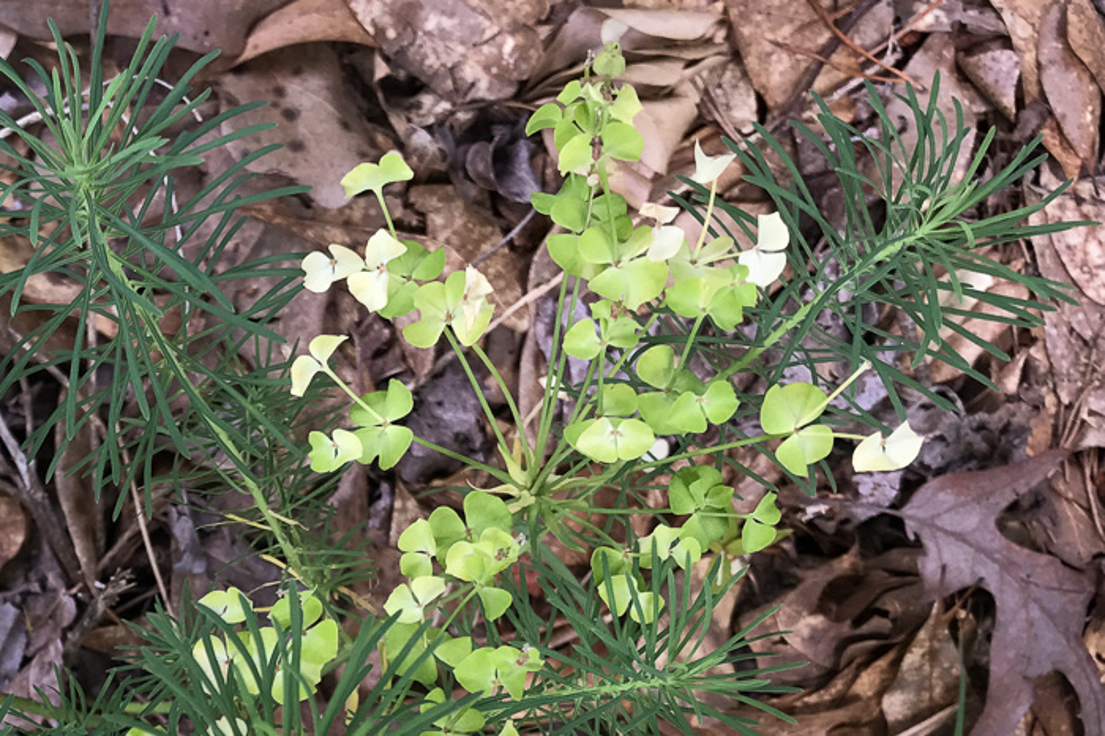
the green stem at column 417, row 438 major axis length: 1.7 inches
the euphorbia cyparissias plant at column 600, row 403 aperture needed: 4.3 inches
